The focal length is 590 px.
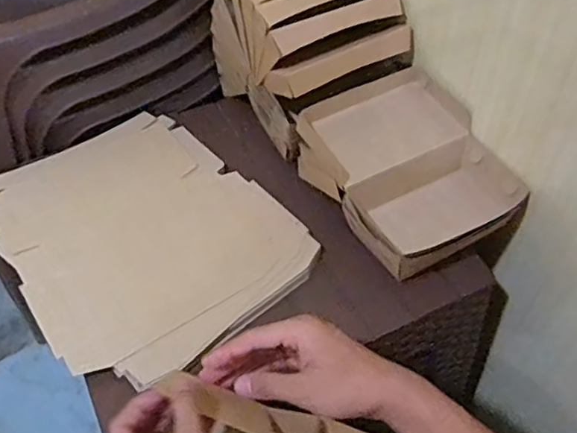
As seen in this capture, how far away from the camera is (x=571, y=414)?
2.395 feet

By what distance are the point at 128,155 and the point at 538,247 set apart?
532mm

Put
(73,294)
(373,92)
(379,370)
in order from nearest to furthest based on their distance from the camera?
(379,370) → (73,294) → (373,92)

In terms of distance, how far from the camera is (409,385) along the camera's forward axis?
1.467 feet

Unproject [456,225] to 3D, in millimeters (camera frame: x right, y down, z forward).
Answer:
(197, 10, 680)

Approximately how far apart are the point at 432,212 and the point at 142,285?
345 millimetres

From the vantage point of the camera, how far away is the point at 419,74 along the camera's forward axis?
77.1 centimetres

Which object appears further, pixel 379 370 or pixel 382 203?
pixel 382 203

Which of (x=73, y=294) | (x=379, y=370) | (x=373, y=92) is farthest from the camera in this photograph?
(x=373, y=92)

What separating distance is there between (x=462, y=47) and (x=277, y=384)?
0.45 meters

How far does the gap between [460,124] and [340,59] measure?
0.555 feet

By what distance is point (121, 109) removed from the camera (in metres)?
0.89

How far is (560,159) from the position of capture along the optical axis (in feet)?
1.99

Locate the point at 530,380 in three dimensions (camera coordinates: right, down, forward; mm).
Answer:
(332, 225, 786)

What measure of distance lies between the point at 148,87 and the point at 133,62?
4.6 centimetres

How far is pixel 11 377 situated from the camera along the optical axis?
125.4 cm

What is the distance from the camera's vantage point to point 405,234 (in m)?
0.68

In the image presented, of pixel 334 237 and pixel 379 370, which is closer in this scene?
pixel 379 370

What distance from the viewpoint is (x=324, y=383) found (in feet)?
1.50

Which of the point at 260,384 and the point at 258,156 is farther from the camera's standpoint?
the point at 258,156

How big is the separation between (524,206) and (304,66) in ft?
1.00

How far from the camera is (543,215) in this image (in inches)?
25.79

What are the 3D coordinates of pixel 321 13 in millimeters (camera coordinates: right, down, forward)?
(40, -240, 706)
